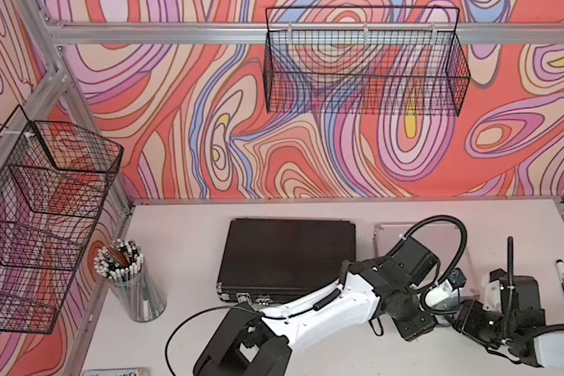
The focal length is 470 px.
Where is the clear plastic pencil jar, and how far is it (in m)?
(120, 260), 0.911 m
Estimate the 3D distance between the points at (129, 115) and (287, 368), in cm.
78.8
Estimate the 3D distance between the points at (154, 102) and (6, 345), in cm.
57.1
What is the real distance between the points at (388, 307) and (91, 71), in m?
0.795
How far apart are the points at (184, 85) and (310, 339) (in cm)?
69.8
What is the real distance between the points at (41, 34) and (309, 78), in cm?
51.8
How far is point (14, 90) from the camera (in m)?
0.834
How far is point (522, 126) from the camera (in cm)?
110.4
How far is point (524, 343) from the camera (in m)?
0.726
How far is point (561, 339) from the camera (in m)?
0.650
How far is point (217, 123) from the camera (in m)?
1.086
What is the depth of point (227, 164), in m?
1.173
